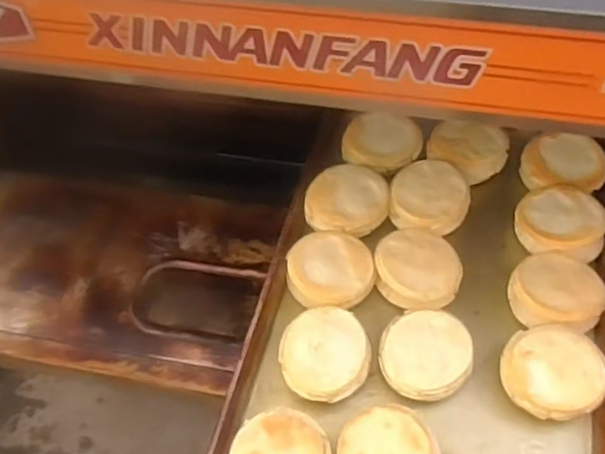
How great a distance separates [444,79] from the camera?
20.58 inches

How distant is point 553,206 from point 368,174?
233 mm

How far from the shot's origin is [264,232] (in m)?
0.836

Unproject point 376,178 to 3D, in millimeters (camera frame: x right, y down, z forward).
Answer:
(96, -63, 810)

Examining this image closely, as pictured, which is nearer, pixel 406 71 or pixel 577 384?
pixel 406 71

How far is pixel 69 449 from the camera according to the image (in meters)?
1.574

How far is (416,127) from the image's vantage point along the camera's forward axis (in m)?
0.857

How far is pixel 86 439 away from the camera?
5.200 feet

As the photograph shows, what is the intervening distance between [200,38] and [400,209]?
0.359m

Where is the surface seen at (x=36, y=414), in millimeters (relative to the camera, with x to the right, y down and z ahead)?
(-699, 493, 1637)

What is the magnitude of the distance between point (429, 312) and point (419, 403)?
101mm

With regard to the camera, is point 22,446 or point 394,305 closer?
point 394,305

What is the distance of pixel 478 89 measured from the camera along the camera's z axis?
1.720 feet

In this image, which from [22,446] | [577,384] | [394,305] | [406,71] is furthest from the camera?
[22,446]

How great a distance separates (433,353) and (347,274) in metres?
0.134

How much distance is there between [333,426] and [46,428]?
1196 mm

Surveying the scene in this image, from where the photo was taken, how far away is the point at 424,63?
1.691 feet

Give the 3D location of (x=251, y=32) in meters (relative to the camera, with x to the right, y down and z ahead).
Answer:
(-0.044, -0.165, 0.529)

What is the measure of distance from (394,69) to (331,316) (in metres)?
0.296

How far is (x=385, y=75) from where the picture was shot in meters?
0.532

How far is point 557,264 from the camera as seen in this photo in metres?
0.753

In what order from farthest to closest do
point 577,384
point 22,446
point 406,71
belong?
point 22,446 → point 577,384 → point 406,71

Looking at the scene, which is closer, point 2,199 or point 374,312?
point 374,312
